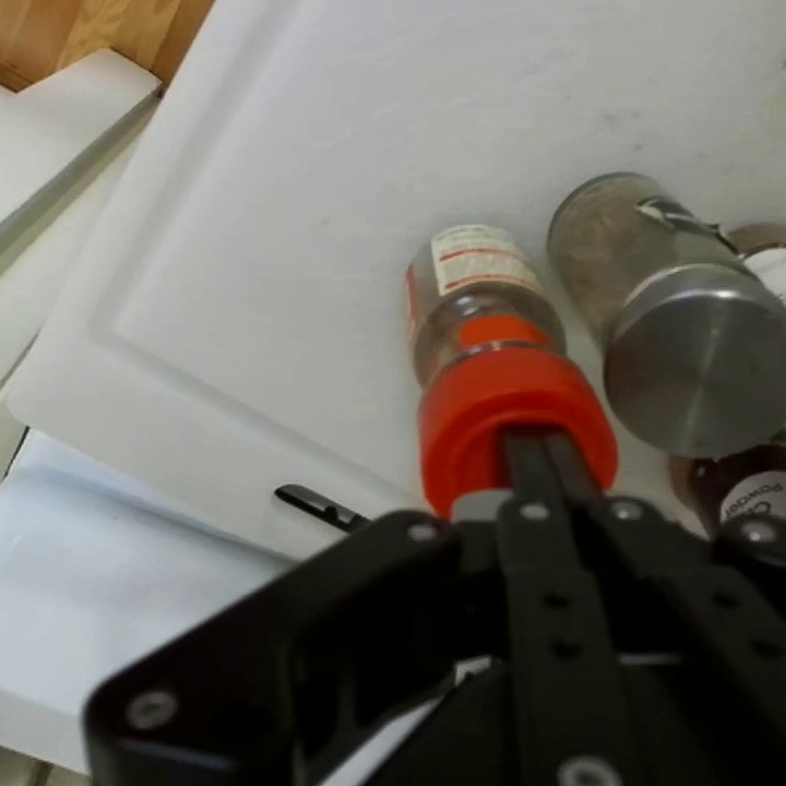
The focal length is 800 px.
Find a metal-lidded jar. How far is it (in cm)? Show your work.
Location: (678, 318)
Edges: (599, 343), (758, 278)
Apparent size = √((758 − 599)² + (343 − 278)²) = 172 px
True size ≈ 3.7 cm
Depth = focal length × true size / apparent size = 800 × 3.7 / 172 = 17.2 cm
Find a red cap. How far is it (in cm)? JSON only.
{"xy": [515, 381], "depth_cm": 16.8}
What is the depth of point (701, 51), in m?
0.236
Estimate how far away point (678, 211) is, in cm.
21.9
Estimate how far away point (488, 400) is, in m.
0.166
